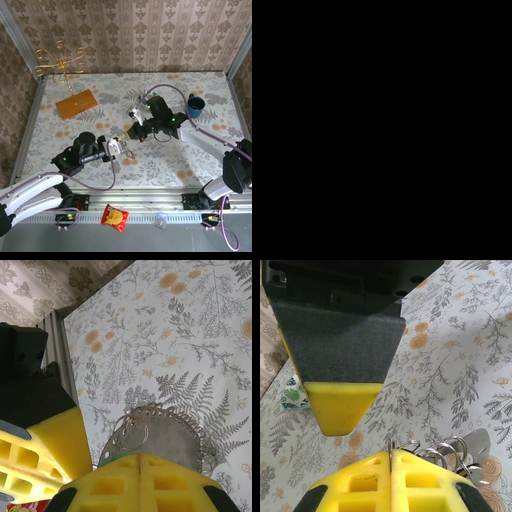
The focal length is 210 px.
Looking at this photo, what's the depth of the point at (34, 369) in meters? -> approximately 0.144 m
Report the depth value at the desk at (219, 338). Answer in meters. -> approximately 0.299 m
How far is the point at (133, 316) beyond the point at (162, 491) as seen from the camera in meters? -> approximately 0.362 m
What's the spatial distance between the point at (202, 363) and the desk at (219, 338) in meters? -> approximately 0.046 m
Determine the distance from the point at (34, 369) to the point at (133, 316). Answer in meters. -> approximately 0.318 m
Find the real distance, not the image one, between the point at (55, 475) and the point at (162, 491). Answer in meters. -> approximately 0.062 m
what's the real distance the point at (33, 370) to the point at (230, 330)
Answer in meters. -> approximately 0.275 m
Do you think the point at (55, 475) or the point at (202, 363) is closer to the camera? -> the point at (55, 475)
